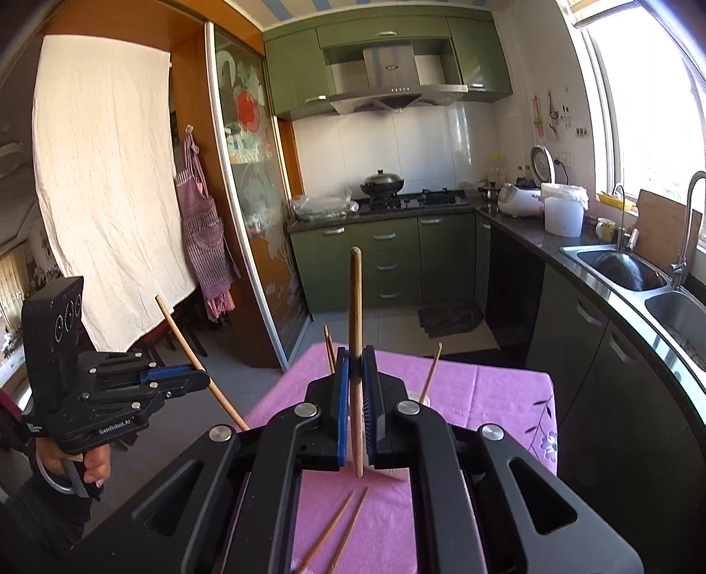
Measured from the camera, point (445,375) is 0.53 m away.
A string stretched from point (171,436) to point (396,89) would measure 2.62 m.
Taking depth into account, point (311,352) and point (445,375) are 0.34 m apart.
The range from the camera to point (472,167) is 1.96 m.
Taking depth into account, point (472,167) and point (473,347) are 1.47 m apart.
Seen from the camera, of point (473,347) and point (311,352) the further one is point (473,347).
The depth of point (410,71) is 1.42 m.
